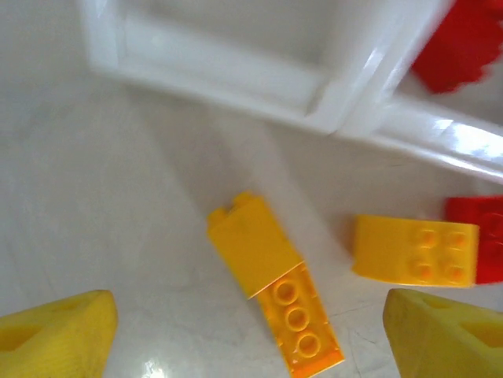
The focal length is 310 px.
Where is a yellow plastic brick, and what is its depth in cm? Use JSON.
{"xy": [397, 251], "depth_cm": 15.0}
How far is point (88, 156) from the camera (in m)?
0.169
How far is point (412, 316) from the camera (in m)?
0.079
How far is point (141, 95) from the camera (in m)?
0.172
